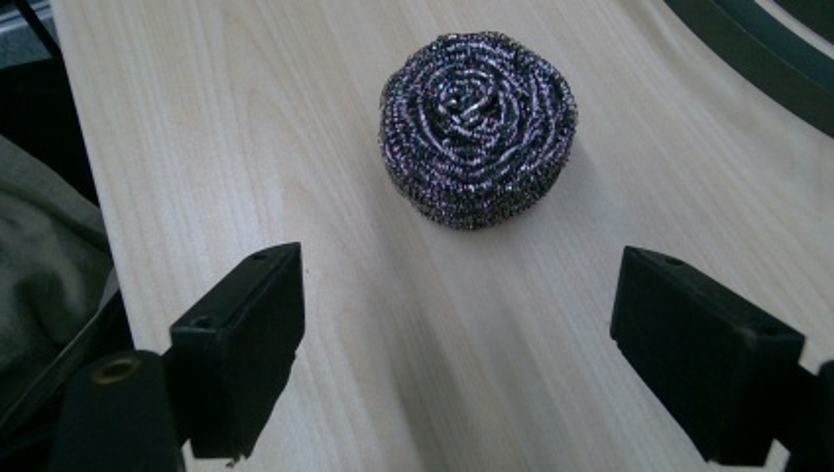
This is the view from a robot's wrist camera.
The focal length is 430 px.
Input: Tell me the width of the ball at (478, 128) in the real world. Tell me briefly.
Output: Best guess: 5.6 cm.
